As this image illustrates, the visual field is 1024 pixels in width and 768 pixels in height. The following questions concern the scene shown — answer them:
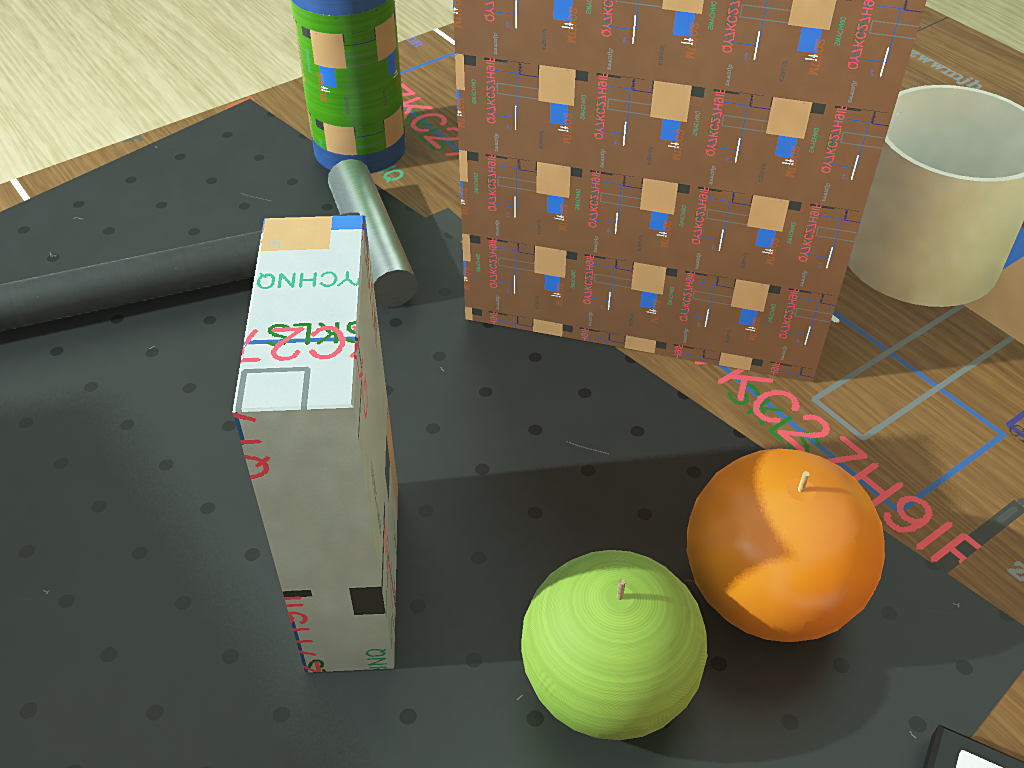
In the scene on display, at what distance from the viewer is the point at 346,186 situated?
64.6 cm

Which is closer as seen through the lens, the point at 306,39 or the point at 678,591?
the point at 678,591

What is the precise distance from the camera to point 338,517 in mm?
376

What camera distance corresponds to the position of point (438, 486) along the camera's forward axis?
0.522 meters

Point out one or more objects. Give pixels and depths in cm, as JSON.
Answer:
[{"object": "hammer", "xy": [206, 265], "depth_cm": 60.3}]

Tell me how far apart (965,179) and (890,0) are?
0.535 feet

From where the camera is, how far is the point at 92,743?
432 millimetres

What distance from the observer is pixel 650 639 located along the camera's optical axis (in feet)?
1.293

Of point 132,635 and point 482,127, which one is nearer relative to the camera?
point 132,635

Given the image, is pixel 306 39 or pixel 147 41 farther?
pixel 147 41

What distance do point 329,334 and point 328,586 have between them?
0.106 meters

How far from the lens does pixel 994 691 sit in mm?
449

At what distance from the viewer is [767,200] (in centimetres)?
49.7

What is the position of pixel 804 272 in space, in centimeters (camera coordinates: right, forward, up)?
(14.1, 52.0, 5.4)

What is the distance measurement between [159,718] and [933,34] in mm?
725

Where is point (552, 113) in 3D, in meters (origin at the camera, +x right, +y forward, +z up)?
(0.019, 0.493, 0.124)

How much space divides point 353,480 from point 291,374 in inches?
1.70

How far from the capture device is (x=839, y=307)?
611 millimetres
